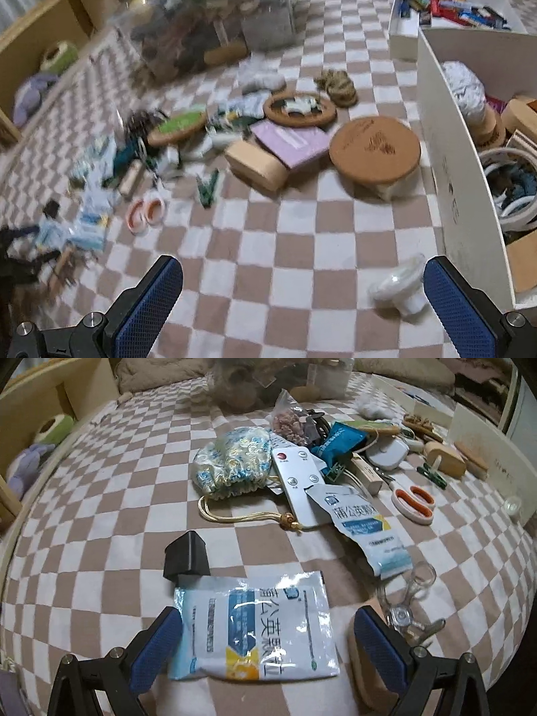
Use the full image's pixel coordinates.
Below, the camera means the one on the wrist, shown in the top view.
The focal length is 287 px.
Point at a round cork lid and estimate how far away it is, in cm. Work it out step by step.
Location: (374, 146)
Opposite edges: (329, 150), (420, 150)
Apparent span = 420 − 329 = 91 px
Real span ≈ 9.5 cm
Depth = focal length × real span / apparent span = 287 × 9.5 / 91 = 30.0 cm
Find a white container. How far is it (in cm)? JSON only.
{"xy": [449, 153], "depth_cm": 23.3}
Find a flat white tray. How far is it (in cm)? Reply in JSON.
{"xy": [407, 28], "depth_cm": 48.8}
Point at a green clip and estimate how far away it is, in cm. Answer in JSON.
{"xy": [209, 187], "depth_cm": 33.4}
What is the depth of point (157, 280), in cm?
9.0
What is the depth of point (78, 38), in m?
0.84
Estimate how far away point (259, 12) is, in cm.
46.3
